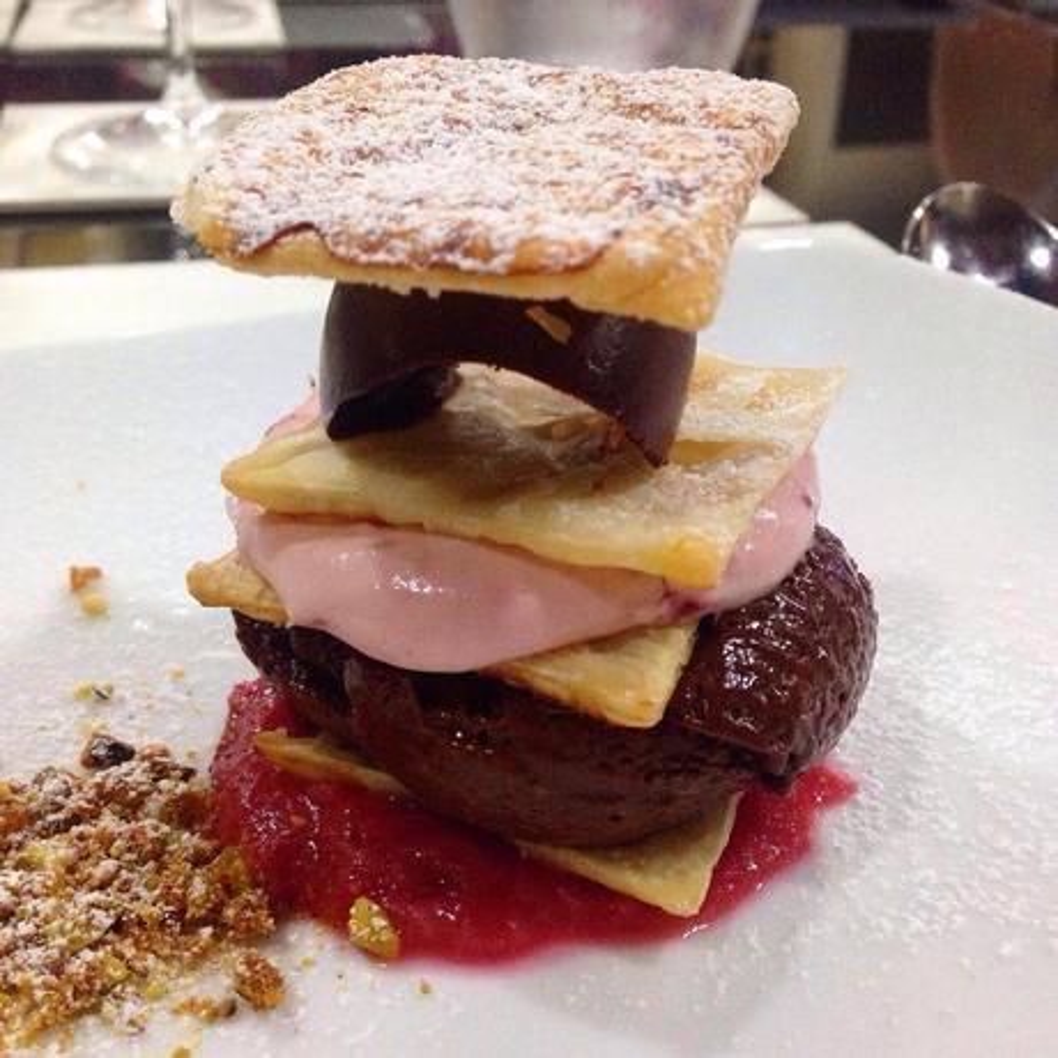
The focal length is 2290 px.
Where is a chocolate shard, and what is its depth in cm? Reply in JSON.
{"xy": [495, 334], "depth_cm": 25.9}
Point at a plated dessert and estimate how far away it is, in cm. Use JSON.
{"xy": [527, 479], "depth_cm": 26.8}
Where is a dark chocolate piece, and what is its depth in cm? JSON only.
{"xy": [585, 760], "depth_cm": 26.8}
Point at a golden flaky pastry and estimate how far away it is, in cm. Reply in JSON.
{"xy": [500, 180], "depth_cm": 24.8}
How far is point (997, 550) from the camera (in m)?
0.342
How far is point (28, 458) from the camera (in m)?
0.354
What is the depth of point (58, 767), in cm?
29.6
